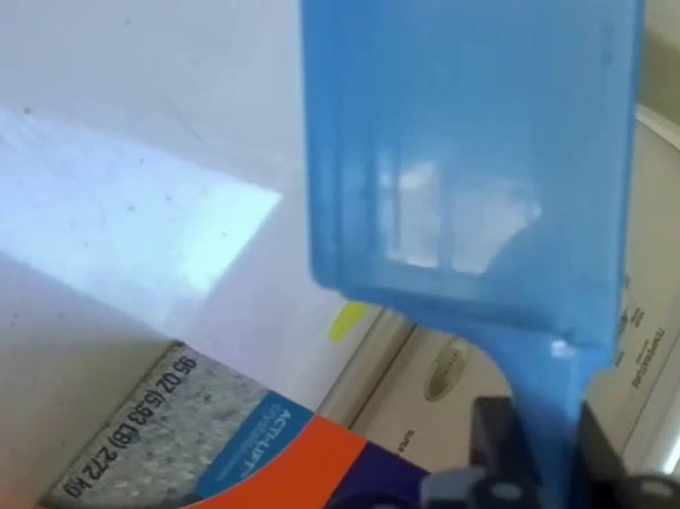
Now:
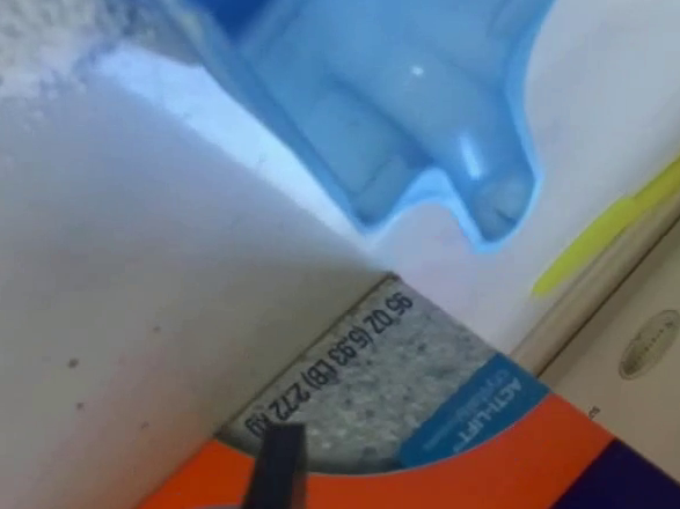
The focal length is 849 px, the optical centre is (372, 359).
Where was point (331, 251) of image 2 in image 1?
[118, 329]
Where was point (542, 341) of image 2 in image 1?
[355, 380]
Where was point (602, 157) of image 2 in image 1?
hidden
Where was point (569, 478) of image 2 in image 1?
[335, 481]
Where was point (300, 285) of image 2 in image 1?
[91, 362]
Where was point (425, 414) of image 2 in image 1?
[216, 452]
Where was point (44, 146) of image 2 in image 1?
out of view
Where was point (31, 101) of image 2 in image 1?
out of view
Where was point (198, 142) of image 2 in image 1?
out of view
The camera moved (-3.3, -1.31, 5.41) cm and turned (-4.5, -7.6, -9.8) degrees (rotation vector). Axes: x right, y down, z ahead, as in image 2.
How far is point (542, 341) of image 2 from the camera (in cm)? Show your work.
Match in image 1: (355, 380)
Lens distortion: small
Corrected for the turn = (355, 380) rotated by (4.5, 7.6, 9.8) degrees = (470, 320)
Disparity in x = 470 - 542 = -72 px
Pixels from centre = 470 - 372 = 98 px
Depth = (focal length × move right - pixels from centre × move ahead) / disparity = (849 × (-3.3) - 98 × 5.41) / (-72) = (-2801.7 - 530.18) / (-72) = -3331.88 / (-72) = 46.3 cm
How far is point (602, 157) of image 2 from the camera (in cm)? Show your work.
Match in image 1: hidden, so can't triangulate
Depth by eye ≈ 36.4 cm
